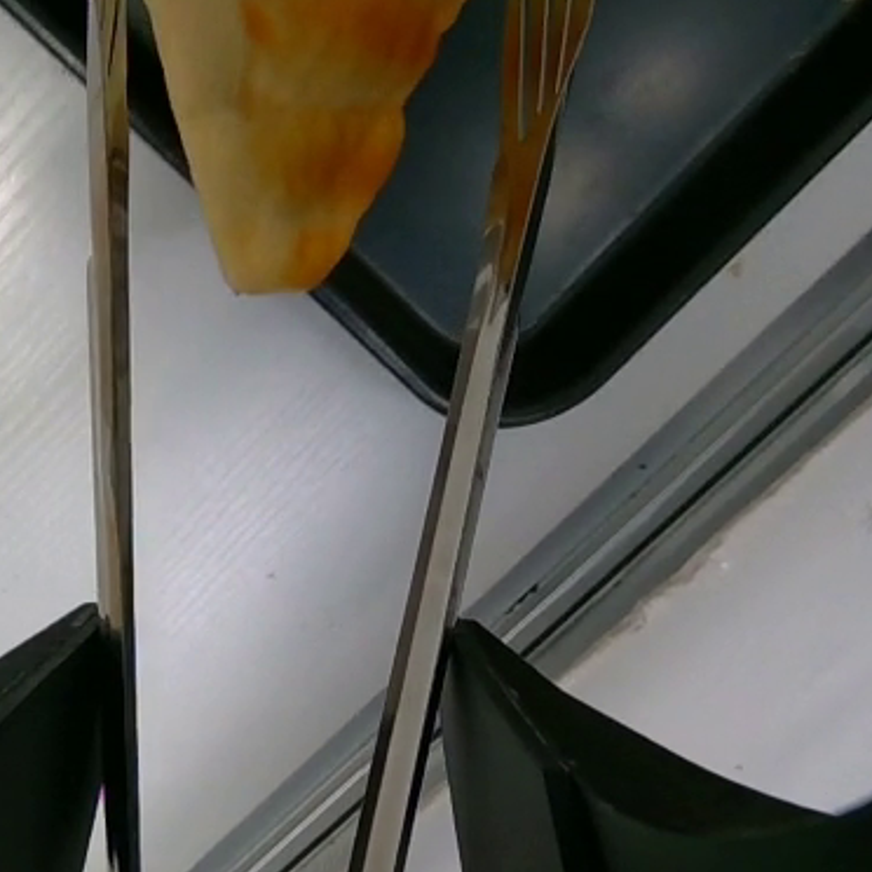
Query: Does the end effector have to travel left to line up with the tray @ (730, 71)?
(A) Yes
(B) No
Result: B
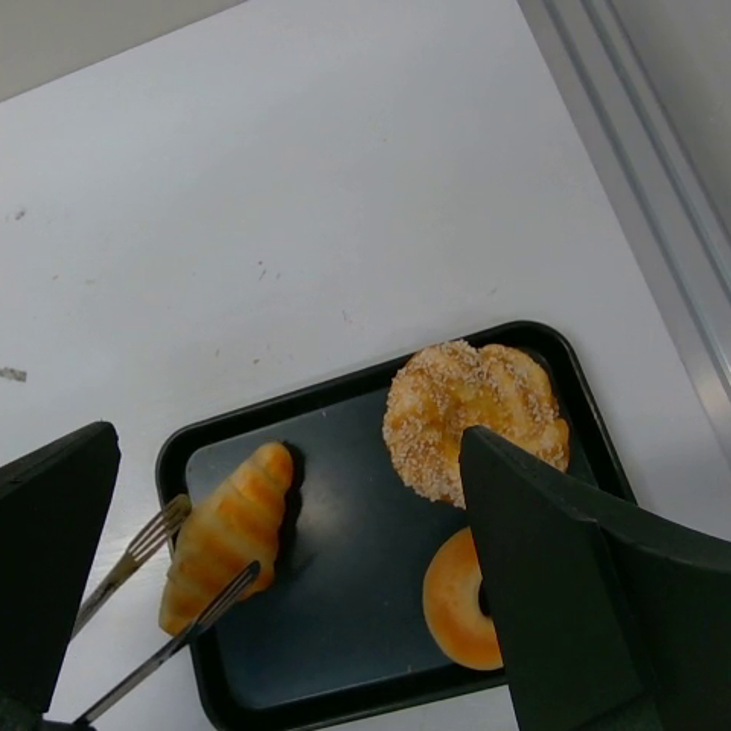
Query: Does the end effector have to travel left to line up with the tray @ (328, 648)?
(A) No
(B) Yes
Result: A
